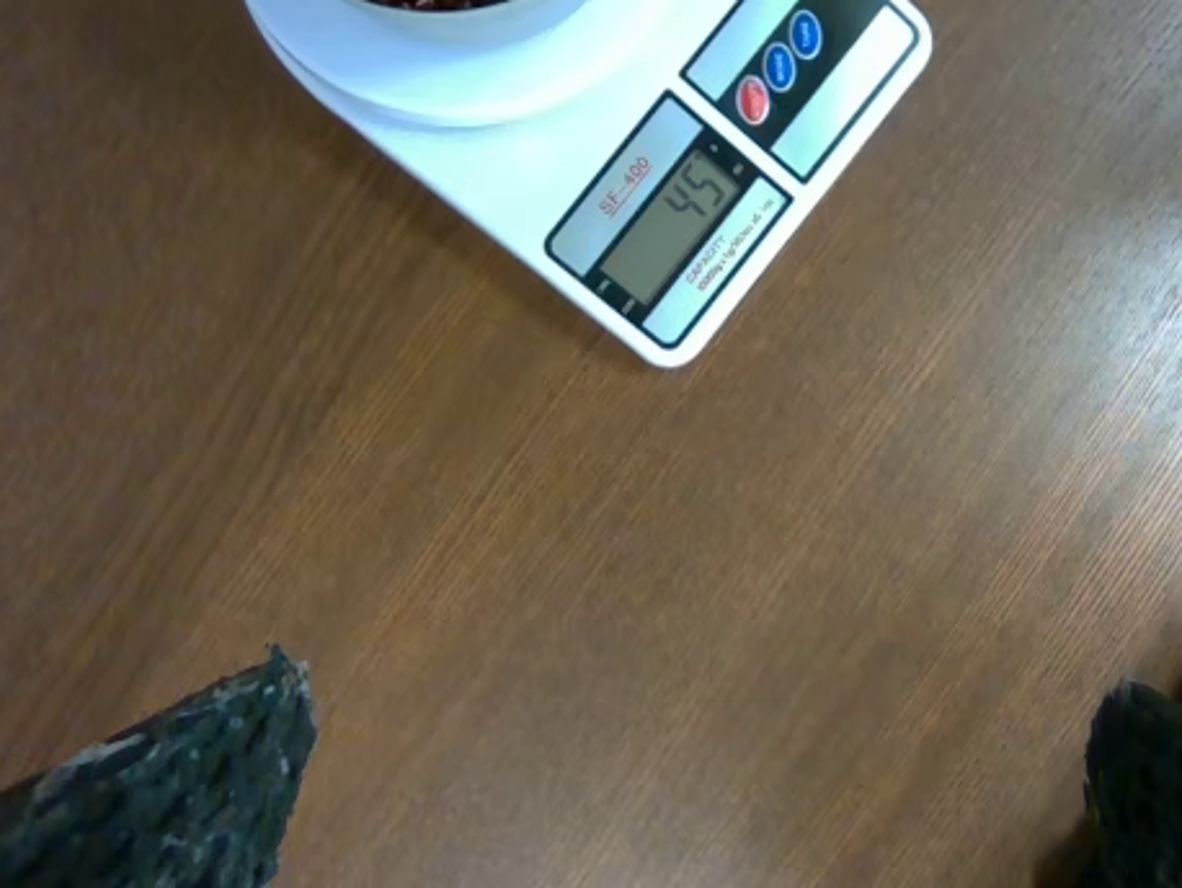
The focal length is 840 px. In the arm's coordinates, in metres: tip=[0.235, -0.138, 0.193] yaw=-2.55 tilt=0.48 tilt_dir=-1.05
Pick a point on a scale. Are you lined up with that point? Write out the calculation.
Scale: at (646, 109)
Going straight down, the gripper lands at: (689, 533)
Gap right in the image ≈ -0.016 m
Gap up in the image ≈ 0.142 m
Image right, in the arm's axes = (cos(yaw), sin(yaw)) = (cos(-2.55), sin(-2.55)) = (-0.830, -0.558)
Image up, in the arm's axes = (-sin(yaw), cos(yaw)) = (0.558, -0.830)
Move = gap right · image right + gap up · image up = -0.016 · (-0.830, -0.558) + 0.142 · (0.558, -0.830) = (0.093, -0.109) m
Target = tip + move = (0.235, -0.138) + (0.093, -0.109) = (0.328, -0.247) m
Distance to move = √(0.093² + (-0.109)²) = 0.143 m
Lined up (within 0.02 m)? 0.143 ≥ 0.02, so no
